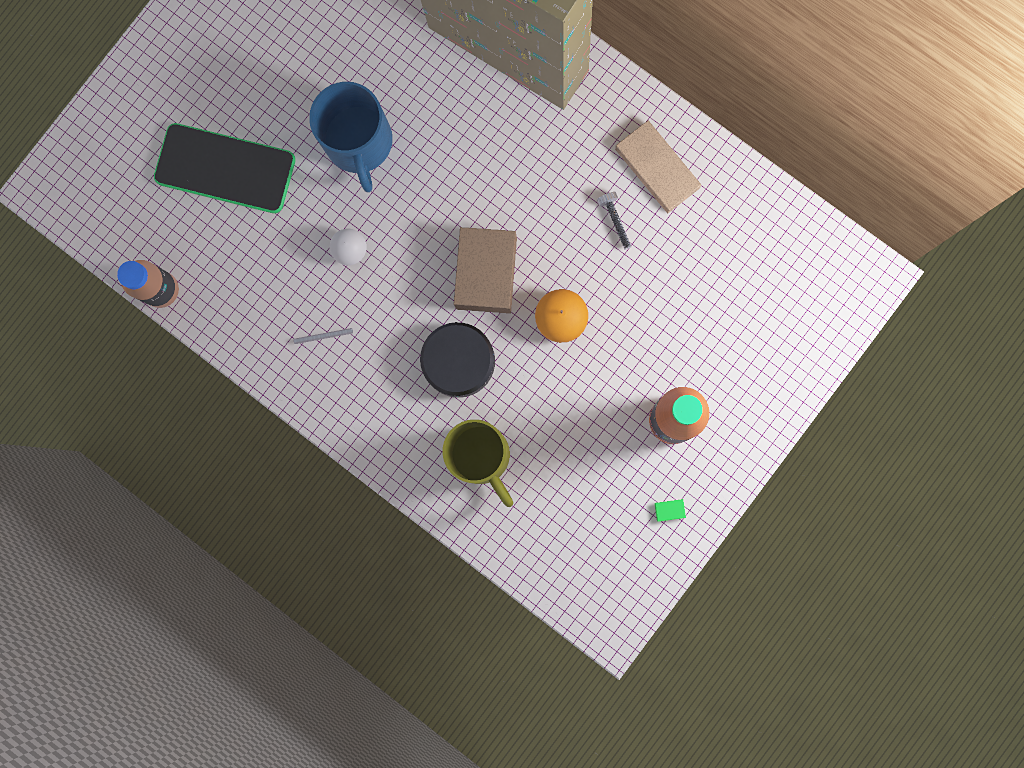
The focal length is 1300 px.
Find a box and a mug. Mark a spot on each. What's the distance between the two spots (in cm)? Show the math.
Box: pixel (658, 166), depth ≈ 150.7 cm
Mug: pixel (478, 455), depth ≈ 150.2 cm
Difference in the image plane ≈ 39.5 cm
Depth difference = 150.7 - 150.2 = 0.5 cm
Distance = √(difference in the image plane² + depth difference²) = √(39.5² + 0.5²) = 39.5 cm
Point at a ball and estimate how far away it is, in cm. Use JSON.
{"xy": [348, 246], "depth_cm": 149.1}
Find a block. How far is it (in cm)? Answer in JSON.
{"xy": [670, 510], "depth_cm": 148.1}
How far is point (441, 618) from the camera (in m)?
2.37
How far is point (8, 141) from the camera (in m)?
2.48
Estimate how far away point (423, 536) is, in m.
2.38
